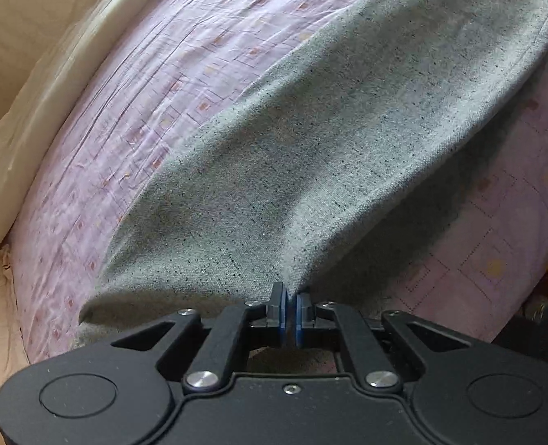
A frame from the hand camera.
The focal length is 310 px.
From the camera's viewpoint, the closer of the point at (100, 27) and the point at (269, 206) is the point at (269, 206).
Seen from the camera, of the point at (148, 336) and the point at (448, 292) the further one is the point at (448, 292).
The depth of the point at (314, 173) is 7.8 in.
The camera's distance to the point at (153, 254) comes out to 8.9 in.
